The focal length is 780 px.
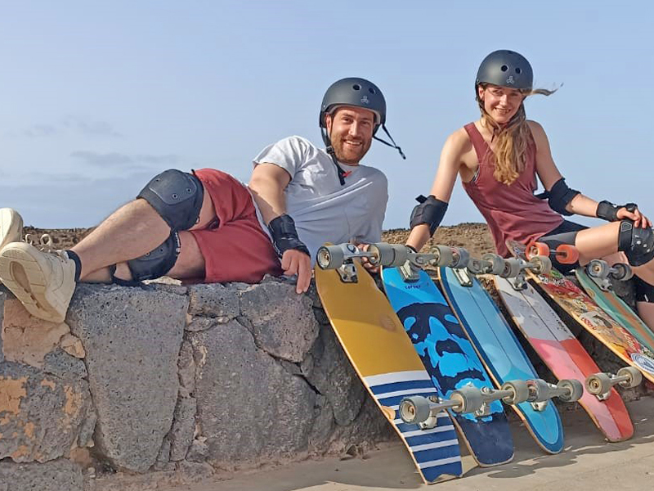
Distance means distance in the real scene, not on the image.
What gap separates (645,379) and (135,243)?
279 cm

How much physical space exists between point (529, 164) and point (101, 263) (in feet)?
7.52

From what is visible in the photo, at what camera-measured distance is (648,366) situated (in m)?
3.35

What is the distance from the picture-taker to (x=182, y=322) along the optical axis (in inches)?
104

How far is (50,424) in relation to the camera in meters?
2.40

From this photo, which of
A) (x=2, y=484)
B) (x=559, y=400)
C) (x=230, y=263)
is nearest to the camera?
(x=2, y=484)

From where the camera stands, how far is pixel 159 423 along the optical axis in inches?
101

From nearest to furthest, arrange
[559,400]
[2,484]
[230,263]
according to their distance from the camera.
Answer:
[2,484], [230,263], [559,400]

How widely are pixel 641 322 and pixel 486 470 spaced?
163 centimetres

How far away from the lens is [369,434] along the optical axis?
306 centimetres

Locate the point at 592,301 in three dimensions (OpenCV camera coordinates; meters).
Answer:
(1.30, 0.27, 3.77)

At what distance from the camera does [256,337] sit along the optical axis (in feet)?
9.14

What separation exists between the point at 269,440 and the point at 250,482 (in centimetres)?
21

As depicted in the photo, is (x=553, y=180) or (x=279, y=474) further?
(x=553, y=180)

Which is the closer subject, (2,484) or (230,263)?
(2,484)

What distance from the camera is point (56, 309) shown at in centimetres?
231

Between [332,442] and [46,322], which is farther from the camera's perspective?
[332,442]

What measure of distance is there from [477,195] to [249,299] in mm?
1615

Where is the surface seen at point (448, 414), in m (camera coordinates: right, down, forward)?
(0.44, 0.61, 2.81)

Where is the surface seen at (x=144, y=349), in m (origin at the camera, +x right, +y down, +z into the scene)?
(-0.58, 0.33, 2.54)

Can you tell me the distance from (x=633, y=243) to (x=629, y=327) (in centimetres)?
41

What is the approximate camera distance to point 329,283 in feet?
9.86

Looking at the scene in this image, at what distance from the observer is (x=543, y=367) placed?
3.63 meters
